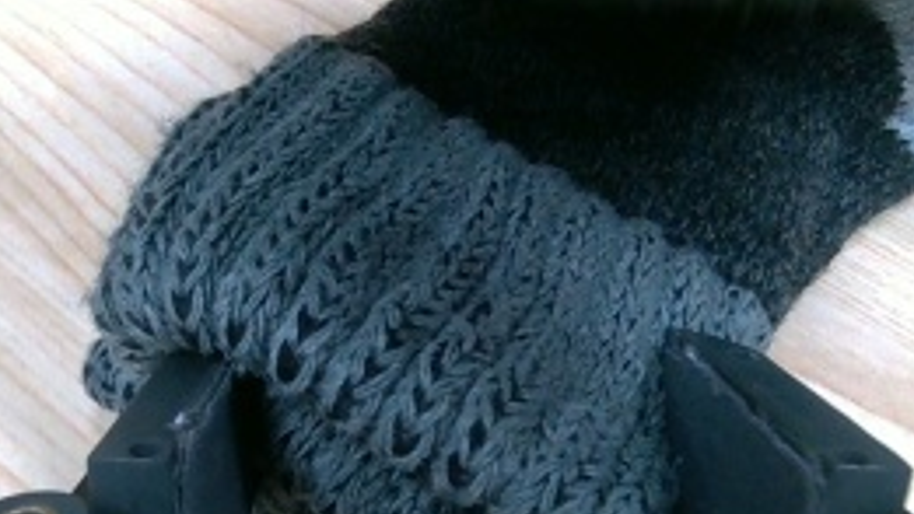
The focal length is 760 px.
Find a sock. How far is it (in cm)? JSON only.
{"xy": [516, 180], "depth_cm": 9.1}
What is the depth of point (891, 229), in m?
0.14
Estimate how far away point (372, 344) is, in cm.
7.8
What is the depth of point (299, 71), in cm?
9.6
